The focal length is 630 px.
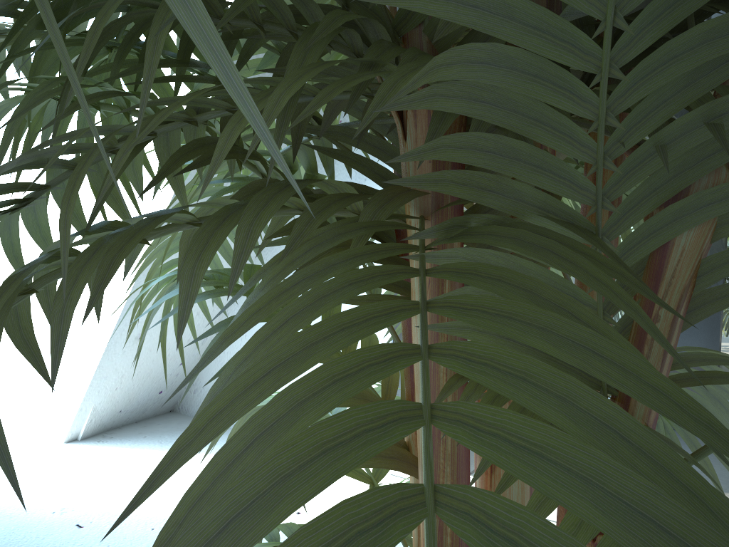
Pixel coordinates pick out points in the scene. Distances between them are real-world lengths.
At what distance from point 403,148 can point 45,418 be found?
2232mm

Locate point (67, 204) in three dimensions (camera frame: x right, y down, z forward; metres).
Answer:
(-0.11, -0.03, 0.24)

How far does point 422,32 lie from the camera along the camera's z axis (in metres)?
0.29

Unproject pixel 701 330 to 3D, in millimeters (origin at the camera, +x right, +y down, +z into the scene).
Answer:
(726, 123, 1360)

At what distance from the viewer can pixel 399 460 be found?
0.37 m

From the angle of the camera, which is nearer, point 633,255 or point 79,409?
point 633,255

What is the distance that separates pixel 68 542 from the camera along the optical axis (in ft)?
4.83

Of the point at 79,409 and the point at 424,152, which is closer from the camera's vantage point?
the point at 424,152

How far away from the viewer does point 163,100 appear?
258mm

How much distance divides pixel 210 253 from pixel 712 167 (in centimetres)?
20

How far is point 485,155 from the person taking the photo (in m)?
0.23

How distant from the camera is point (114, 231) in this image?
11.0 inches

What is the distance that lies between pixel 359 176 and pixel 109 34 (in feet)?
5.09

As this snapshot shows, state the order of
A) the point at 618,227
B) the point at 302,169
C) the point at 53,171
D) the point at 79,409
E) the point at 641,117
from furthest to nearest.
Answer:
the point at 79,409 > the point at 302,169 > the point at 53,171 > the point at 618,227 > the point at 641,117

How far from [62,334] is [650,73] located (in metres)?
0.23

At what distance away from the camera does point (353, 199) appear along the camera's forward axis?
29 cm

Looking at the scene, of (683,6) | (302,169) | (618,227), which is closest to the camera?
(683,6)

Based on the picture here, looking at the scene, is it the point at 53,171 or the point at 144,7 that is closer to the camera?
the point at 53,171

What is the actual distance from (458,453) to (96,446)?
2045 millimetres

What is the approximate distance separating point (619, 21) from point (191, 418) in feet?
7.82

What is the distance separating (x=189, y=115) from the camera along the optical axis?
0.95 ft

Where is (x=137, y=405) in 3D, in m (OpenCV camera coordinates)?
(-0.81, 0.47, 2.26)

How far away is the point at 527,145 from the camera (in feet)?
0.77
